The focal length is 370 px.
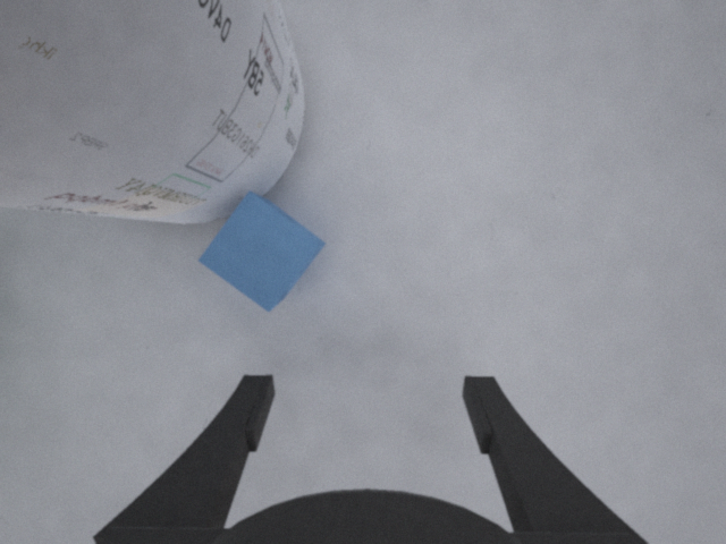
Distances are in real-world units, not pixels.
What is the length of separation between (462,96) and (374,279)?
0.217 ft

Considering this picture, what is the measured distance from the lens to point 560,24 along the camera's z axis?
118mm

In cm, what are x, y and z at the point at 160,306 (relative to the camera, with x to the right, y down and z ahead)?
(-6.7, 1.2, 12.2)

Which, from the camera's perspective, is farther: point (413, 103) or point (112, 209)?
point (413, 103)

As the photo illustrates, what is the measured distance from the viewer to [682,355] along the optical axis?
13.0 cm

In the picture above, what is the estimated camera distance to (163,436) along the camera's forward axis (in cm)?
12.6

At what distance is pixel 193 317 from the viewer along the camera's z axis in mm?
123

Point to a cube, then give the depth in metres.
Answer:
(261, 251), 0.098 metres

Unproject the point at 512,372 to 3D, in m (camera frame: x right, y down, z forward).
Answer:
(0.052, 0.035, 0.128)

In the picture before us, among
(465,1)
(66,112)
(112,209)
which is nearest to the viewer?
(66,112)

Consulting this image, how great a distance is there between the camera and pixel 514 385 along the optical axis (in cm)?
12.9

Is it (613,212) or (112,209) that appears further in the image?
(613,212)

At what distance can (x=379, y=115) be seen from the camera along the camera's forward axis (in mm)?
119

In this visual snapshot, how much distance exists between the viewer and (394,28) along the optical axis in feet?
0.382

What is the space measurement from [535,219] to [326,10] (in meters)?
0.096

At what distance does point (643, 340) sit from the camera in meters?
0.129

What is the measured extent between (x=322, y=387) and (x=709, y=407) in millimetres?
139

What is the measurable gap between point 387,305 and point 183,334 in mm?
69
